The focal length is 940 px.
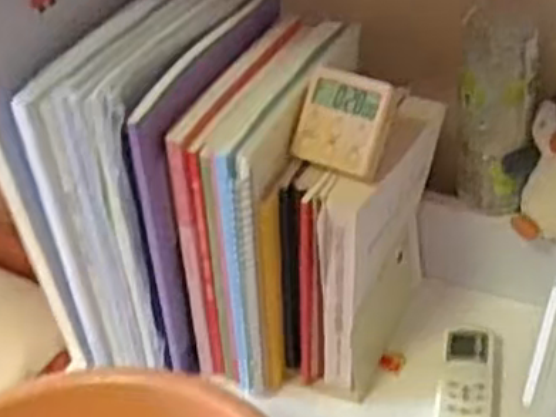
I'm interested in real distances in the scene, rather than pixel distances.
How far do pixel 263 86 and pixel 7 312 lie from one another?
53.1 centimetres

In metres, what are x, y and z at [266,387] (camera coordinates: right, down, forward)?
(-0.010, 0.151, 0.794)

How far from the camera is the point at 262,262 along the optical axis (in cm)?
70.1

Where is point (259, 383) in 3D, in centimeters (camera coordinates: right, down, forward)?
(-1.5, 14.7, 79.3)

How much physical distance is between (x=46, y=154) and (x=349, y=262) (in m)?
0.228

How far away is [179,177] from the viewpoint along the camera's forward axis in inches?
26.40

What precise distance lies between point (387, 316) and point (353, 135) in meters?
0.225

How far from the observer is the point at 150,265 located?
0.721 metres

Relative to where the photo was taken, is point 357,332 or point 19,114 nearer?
point 19,114

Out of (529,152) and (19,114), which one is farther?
(529,152)

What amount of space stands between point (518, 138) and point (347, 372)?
23.6 cm

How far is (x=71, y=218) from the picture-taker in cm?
72.3

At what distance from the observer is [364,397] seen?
775 mm

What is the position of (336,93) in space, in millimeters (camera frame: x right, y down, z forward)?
(41, -81, 663)

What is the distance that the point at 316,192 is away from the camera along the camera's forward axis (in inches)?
26.19

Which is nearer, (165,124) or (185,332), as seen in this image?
(165,124)

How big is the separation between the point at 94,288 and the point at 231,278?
12.3cm

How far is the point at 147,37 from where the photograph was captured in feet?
2.229

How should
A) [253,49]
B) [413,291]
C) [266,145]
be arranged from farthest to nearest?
[413,291] → [253,49] → [266,145]

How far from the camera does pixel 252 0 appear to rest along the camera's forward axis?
0.745 m

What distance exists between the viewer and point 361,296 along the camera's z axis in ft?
2.413

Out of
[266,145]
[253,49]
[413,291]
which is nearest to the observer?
[266,145]

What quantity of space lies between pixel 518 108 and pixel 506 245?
140 millimetres
